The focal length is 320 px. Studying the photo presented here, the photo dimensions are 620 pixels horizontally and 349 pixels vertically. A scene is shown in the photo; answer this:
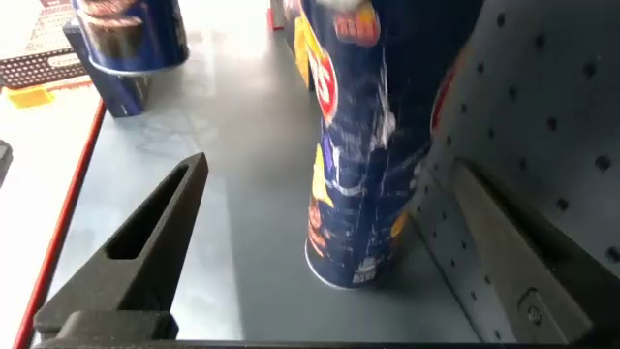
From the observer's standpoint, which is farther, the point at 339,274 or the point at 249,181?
the point at 249,181

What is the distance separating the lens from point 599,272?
7.1 centimetres

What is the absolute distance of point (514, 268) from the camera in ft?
0.27

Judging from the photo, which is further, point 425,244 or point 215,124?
point 215,124

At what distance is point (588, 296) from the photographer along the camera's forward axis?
65 millimetres

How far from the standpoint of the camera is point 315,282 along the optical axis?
24.6 centimetres

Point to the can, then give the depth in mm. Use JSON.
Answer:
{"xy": [363, 166], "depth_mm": 136}

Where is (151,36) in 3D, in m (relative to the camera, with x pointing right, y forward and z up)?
(-0.104, 0.207, 0.091)

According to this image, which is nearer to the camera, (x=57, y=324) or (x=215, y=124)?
(x=57, y=324)

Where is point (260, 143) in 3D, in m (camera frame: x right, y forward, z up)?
(-0.053, 0.348, 0.033)

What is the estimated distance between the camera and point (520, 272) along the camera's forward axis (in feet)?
0.26

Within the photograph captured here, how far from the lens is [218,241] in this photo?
0.27m

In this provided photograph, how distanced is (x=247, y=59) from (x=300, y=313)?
1.227 feet

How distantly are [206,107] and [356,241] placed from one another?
0.29 meters

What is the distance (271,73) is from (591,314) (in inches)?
17.07

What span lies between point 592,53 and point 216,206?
27.0 cm

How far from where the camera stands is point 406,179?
0.476ft

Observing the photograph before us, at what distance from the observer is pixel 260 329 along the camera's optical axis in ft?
0.74
